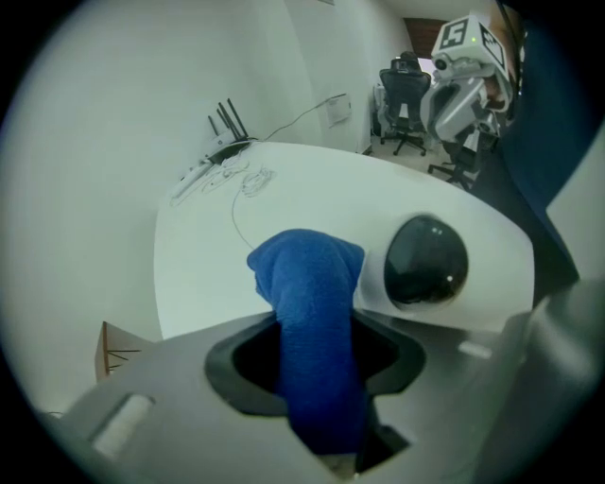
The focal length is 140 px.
Q: Distance to the surface at <206, 186> exceeds distance to the surface at <279, 322> by how much? Answer in centimeters. Roughly is fine. Digits only.
A: 35
Q: What's the depth to the folded blue cloth located at <312, 303>? Answer in centimeters. Roughly is fine. Digits only.
A: 8
Q: Quick one: depth of the surface at <214, 211>? Answer in centimeters. Roughly is fine. Digits only.
A: 33
Q: If you measured straight from the folded blue cloth located at <312, 303> to the surface at <302, 216> with a ruler, what would you get? Answer in centimeters. Roughly is fine. Digits only.
A: 18
